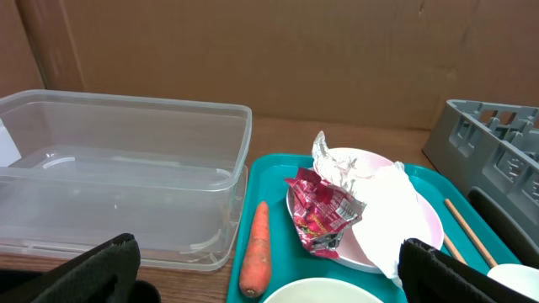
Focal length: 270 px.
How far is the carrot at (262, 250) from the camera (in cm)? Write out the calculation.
Actual size ≈ 2.3 cm
Opposite edges: (248, 247), (271, 252)
Size in pixels = √((271 - 248)² + (252 - 247)²) = 24 px
Distance = focal length × actual size / size in pixels = 270 × 2.3 / 24 = 25.9 cm
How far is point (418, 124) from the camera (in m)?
0.610
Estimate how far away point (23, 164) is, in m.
0.379
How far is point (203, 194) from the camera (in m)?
0.233
